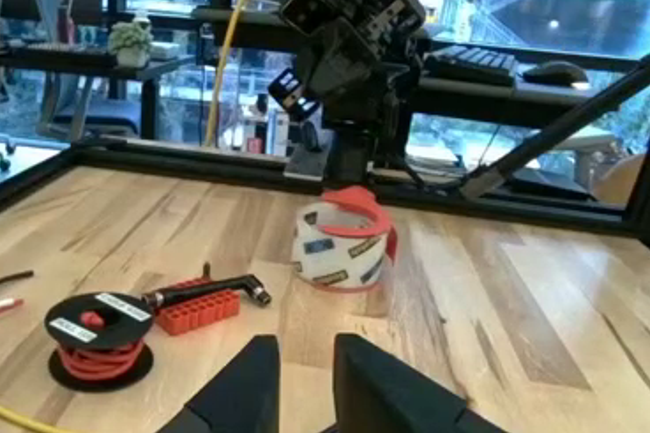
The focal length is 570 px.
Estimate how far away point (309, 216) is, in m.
0.545
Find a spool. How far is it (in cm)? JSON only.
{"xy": [96, 322], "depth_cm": 36.1}
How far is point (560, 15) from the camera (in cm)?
307.5
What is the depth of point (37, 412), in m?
0.330
